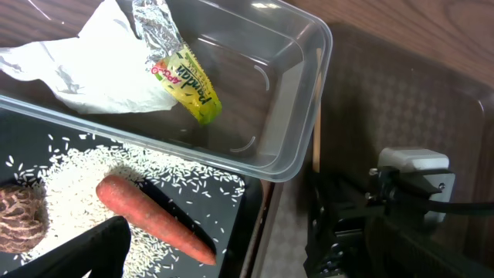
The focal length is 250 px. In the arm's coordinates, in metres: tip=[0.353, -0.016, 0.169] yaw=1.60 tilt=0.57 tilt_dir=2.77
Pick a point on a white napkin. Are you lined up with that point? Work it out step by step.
White napkin: pixel (89, 66)
Going straight down, the gripper lands at: (207, 181)
Gap right in the image ≈ -0.113 m
Gap up in the image ≈ 0.109 m
Image right, in the arm's axes = (cos(yaw), sin(yaw)) = (cos(1.60), sin(1.60)) = (-0.029, 1.000)
Image up, in the arm's axes = (-sin(yaw), cos(yaw)) = (-1.000, -0.029)
Move = gap right × image right + gap up × image up = -0.113 × (-0.029, 1.000) + 0.109 × (-1.000, -0.029) = (-0.106, -0.116) m
Target = tip + move = (0.353, -0.016) + (-0.106, -0.116) = (0.247, -0.132) m
Length of the move = √((-0.106)² + (-0.116)²) = 0.157 m
Lined up (within 0.02 m)? 0.157 ≥ 0.02, so no
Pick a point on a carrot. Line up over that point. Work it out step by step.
Carrot: pixel (124, 199)
Going straight down, the gripper lands at: (207, 181)
Gap right in the image ≈ -0.075 m
Gap up in the image ≈ -0.013 m
Image right, in the arm's axes = (cos(yaw), sin(yaw)) = (cos(1.60), sin(1.60)) = (-0.029, 1.000)
Image up, in the arm's axes = (-sin(yaw), cos(yaw)) = (-1.000, -0.029)
Move = gap right × image right + gap up × image up = -0.075 × (-0.029, 1.000) + (-0.013) × (-1.000, -0.029) = (0.015, -0.075) m
Target = tip + move = (0.353, -0.016) + (0.015, -0.075) = (0.368, -0.091) m
Length of the move = √(0.015² + (-0.075)²) = 0.076 m
Already lined up (within 0.02 m)? 0.076 ≥ 0.02, so no
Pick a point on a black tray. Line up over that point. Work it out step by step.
Black tray: pixel (25, 130)
Going straight down, the gripper lands at: (207, 181)
Gap right in the image ≈ -0.169 m
Gap up in the image ≈ 0.048 m
Image right, in the arm's axes = (cos(yaw), sin(yaw)) = (cos(1.60), sin(1.60)) = (-0.029, 1.000)
Image up, in the arm's axes = (-sin(yaw), cos(yaw)) = (-1.000, -0.029)
Move = gap right × image right + gap up × image up = -0.169 × (-0.029, 1.000) + 0.048 × (-1.000, -0.029) = (-0.043, -0.170) m
Target = tip + move = (0.353, -0.016) + (-0.043, -0.170) = (0.310, -0.186) m
Length of the move = √((-0.043)² + (-0.170)²) = 0.175 m
Already lined up (within 0.02 m)? 0.175 ≥ 0.02, so no
